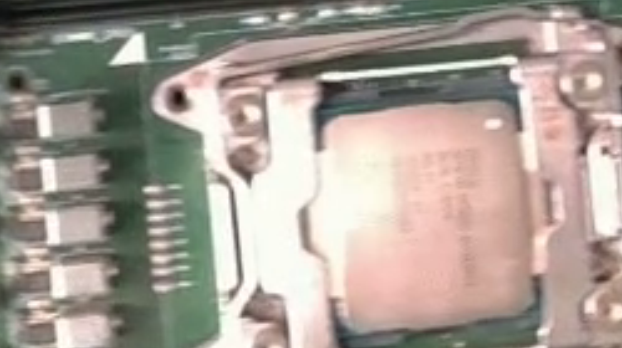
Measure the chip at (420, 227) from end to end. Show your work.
Actual size ≈ 4.4 cm
Opposite edges: (410, 105), (430, 328)
Size in pixels = √((430 − 410)² + (328 − 105)²) = 224 px
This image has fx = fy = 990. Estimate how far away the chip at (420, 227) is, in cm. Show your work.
Distance = focal length × actual size / size in pixels = 990 × 4.4 / 224 = 19.4 cm
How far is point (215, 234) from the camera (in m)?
0.197
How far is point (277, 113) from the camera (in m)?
0.194
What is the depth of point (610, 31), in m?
0.204
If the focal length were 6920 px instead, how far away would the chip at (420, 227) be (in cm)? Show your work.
Distance = focal length × actual size / size in pixels = 6920 × 4.4 / 224 = 135.9 cm
